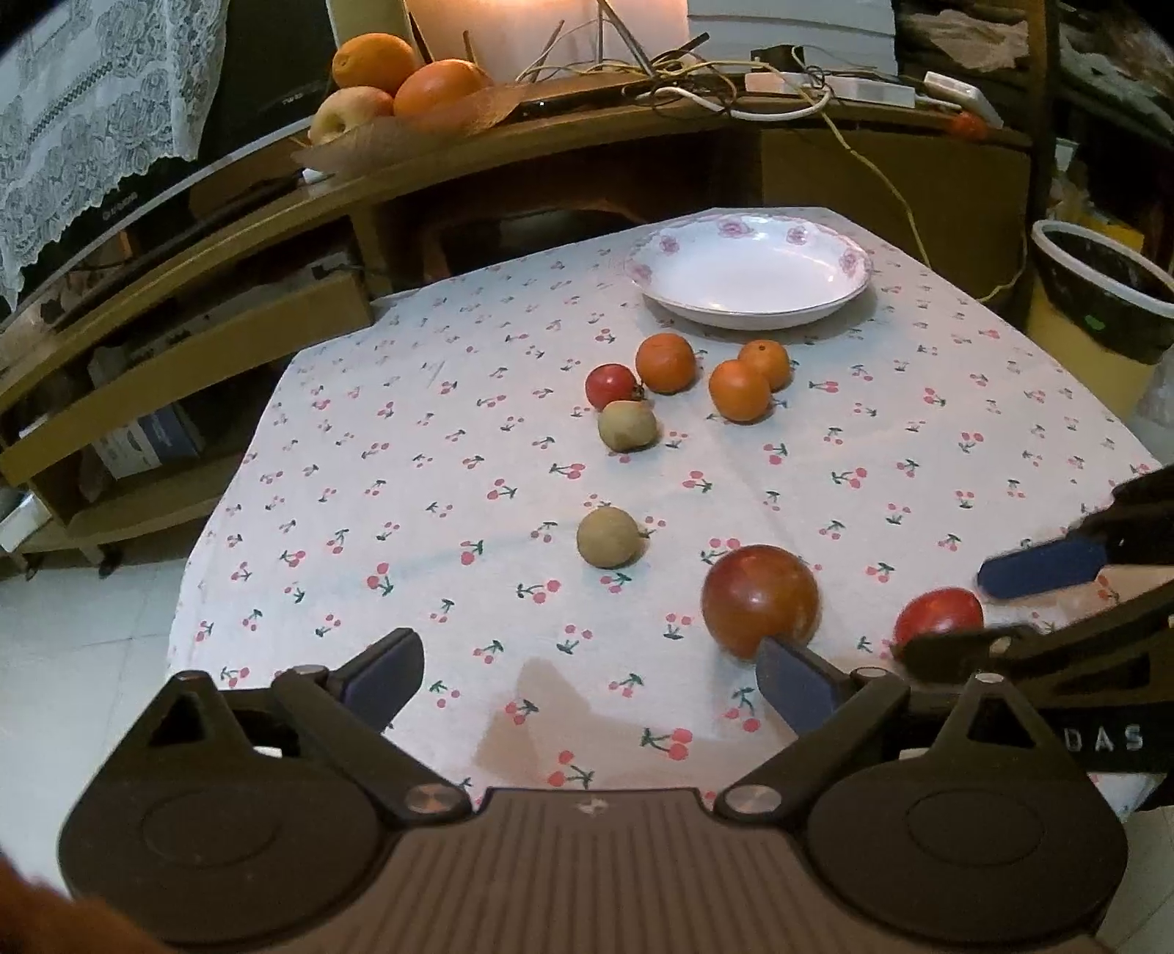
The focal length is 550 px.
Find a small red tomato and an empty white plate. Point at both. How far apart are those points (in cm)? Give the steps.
Small red tomato: pixel (612, 386), depth ≈ 28.7 cm
Empty white plate: pixel (751, 274), depth ≈ 37.7 cm
Difference across the image ≈ 15.9 cm
Depth difference = 37.7 − 28.7 = 9.0 cm
Total distance = √(difference across the image² + depth difference²) = √(15.9² + 9.0²) = 18.3 cm
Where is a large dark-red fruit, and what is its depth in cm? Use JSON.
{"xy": [759, 600], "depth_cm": 16.9}
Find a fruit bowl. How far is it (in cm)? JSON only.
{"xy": [397, 96], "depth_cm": 35.0}
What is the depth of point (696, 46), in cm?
57.9
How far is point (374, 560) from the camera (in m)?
0.252
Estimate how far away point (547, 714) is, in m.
0.187
